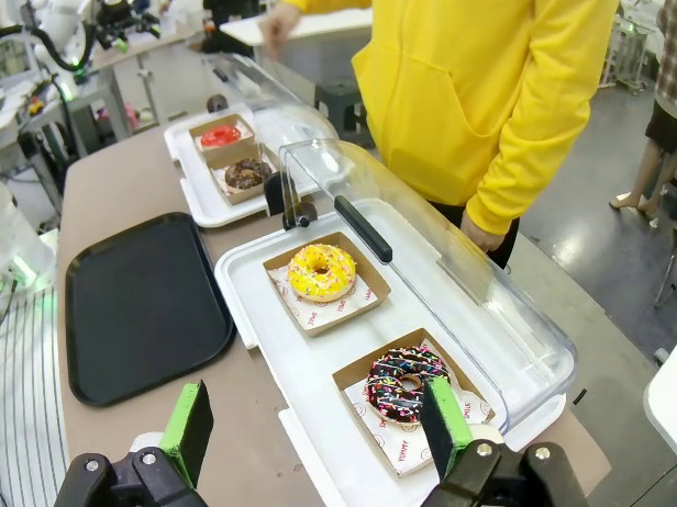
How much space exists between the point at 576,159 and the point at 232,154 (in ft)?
7.725

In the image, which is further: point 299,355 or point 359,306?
point 359,306

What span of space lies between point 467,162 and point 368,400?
1.266 feet

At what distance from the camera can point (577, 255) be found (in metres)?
1.657

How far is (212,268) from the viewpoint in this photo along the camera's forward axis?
60.6 cm

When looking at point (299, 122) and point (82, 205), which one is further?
point (82, 205)

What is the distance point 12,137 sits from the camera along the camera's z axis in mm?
1447

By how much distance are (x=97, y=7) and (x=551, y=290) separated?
181.7cm

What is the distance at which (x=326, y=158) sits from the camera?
0.523 m

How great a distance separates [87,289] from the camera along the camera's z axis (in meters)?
0.597

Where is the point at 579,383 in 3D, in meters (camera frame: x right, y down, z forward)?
(0.862, 0.461, 1.189)

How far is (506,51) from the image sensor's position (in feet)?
1.470

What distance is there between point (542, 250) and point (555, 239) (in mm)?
129

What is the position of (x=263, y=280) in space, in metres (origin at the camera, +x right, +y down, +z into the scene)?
(-0.111, 0.039, 0.578)

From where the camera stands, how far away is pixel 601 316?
1.376 metres

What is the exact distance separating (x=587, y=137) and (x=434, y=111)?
266.6cm

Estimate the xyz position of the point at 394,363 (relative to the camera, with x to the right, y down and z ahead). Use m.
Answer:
(0.062, 0.123, 0.430)

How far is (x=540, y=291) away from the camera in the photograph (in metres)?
1.500

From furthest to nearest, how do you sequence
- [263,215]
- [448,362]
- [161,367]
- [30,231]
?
1. [30,231]
2. [263,215]
3. [161,367]
4. [448,362]

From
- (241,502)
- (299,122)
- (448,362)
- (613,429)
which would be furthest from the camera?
(613,429)

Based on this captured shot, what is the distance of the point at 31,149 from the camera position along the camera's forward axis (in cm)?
166.0

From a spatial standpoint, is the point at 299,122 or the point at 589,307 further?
the point at 589,307

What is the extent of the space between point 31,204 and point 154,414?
7.208 feet
